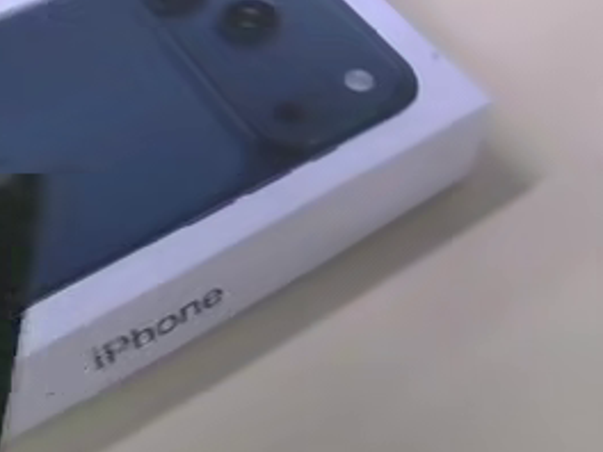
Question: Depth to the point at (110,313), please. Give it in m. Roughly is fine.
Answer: 0.17 m

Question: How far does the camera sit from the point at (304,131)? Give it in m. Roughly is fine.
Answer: 0.19 m

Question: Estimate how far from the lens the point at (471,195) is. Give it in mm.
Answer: 218 mm

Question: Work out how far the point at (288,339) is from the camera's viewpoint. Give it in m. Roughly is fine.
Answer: 0.19 m

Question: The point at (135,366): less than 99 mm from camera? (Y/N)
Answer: N

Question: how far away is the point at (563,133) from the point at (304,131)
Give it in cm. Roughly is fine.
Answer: 8 cm

